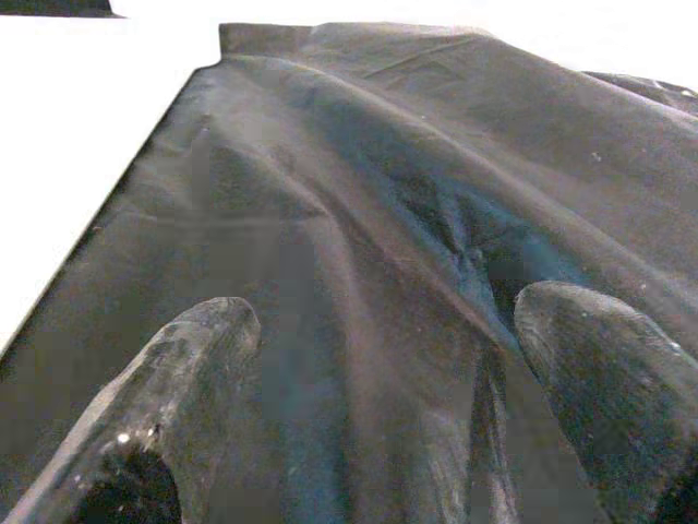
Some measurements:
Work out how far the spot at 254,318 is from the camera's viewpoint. About 9.8 cm.
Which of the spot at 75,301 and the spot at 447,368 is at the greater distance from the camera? The spot at 75,301.
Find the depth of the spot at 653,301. About 14.0 cm.
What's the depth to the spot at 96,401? About 6.3 cm.
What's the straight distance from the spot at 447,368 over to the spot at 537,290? About 5.8 cm.
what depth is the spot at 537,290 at About 9.5 cm.
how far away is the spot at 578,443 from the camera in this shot About 7.7 cm.
